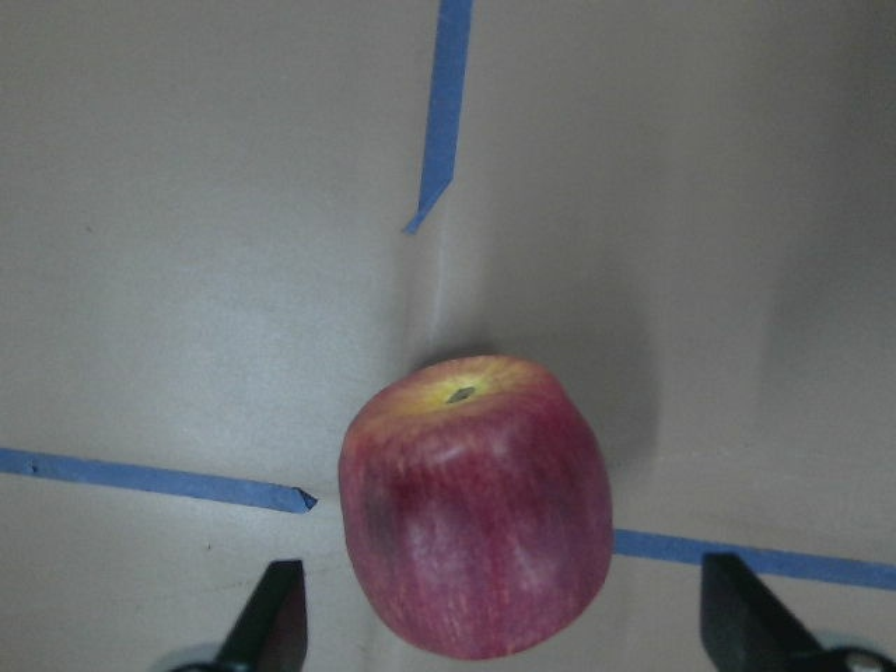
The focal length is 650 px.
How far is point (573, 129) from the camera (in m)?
0.199
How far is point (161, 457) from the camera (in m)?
0.234
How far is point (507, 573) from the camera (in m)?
0.154
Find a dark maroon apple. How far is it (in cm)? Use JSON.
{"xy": [473, 489], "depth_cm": 15.5}
